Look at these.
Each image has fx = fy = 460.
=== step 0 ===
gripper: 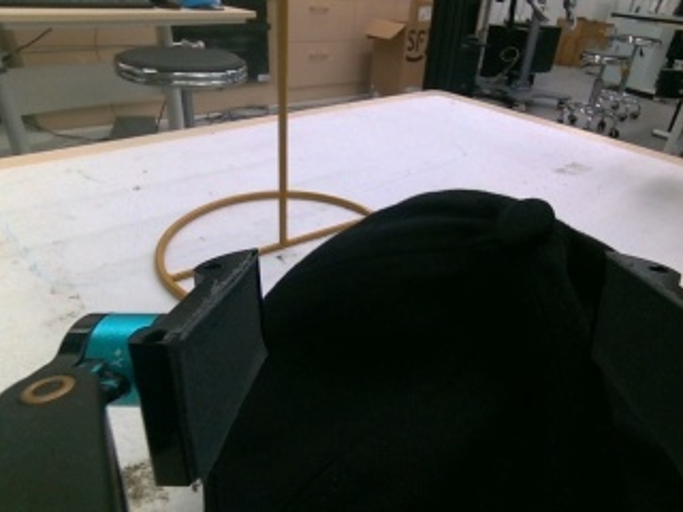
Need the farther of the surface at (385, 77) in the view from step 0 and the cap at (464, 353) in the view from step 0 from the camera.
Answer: the surface at (385, 77) in the view from step 0
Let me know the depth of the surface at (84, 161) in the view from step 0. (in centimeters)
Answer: 42.0 cm
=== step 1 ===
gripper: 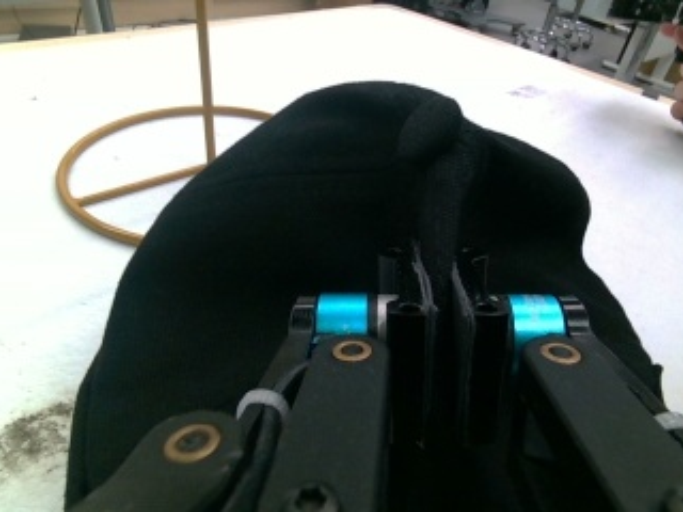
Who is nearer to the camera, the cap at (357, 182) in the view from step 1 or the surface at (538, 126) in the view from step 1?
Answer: the cap at (357, 182) in the view from step 1
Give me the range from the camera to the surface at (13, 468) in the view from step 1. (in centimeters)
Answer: 14.4 cm
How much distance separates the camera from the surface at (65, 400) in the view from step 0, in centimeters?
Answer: 6.2 cm
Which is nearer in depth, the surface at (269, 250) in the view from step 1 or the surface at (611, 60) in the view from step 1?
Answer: the surface at (269, 250) in the view from step 1
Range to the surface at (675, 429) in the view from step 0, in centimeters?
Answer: 7.0 cm
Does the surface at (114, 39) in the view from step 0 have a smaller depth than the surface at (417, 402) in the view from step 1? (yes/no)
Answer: no
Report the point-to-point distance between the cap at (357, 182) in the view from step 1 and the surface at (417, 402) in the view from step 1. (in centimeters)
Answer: 6.6 cm
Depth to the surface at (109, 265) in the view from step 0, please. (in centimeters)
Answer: 28.6 cm
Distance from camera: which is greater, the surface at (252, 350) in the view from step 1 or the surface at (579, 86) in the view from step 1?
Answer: the surface at (579, 86) in the view from step 1
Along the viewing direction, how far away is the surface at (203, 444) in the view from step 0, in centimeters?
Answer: 7.5 cm
